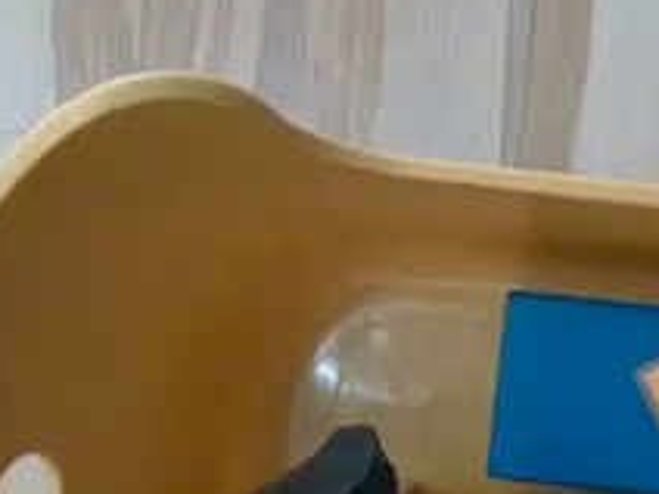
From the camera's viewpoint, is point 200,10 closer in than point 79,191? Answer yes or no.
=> No
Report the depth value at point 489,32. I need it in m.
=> About 0.197 m
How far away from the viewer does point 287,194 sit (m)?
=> About 0.162 m
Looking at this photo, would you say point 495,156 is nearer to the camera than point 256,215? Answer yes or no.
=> No
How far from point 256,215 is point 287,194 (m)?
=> About 0.007 m
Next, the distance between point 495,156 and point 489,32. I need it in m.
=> About 0.024 m
